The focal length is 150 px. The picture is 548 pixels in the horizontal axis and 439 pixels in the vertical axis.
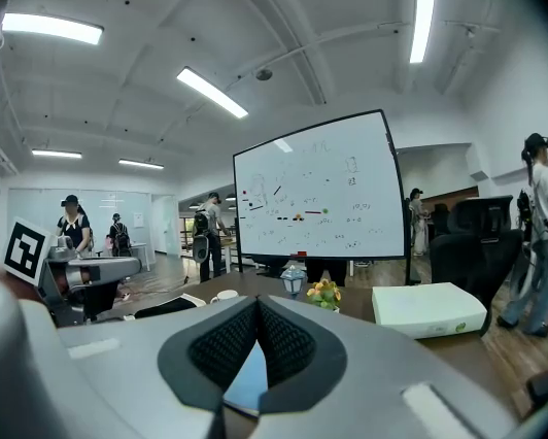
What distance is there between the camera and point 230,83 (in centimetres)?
221.0

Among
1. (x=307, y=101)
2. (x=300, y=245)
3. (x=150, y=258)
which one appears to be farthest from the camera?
(x=150, y=258)

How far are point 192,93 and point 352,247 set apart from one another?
3.544m

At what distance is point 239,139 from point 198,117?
1.120 meters

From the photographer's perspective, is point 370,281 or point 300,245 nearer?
point 300,245

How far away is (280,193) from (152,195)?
523.4 centimetres

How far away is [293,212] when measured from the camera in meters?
1.061

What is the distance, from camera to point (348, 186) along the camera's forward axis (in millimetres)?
888

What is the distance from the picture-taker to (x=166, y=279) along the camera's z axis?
274.4cm

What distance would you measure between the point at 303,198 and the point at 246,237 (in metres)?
0.557

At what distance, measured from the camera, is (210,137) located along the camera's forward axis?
3.888 metres

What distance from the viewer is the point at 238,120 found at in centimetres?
334.0

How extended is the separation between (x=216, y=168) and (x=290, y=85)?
8.818 feet

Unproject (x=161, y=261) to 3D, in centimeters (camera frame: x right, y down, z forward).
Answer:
(-373.4, 139.7, 431.1)

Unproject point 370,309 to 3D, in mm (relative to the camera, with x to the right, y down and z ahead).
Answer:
(344, 312, 462)

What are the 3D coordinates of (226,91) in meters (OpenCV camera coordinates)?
(-0.830, -2.382, 2.320)

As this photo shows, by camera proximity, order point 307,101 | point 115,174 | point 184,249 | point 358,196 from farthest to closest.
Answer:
point 184,249 > point 115,174 > point 307,101 > point 358,196

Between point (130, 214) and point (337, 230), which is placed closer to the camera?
point (337, 230)

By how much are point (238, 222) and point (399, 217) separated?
3.720ft

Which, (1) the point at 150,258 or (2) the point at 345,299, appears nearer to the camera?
(2) the point at 345,299

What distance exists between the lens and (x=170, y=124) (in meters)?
2.943

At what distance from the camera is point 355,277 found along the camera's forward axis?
2.490 meters

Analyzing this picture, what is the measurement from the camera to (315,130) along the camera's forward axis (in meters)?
0.960
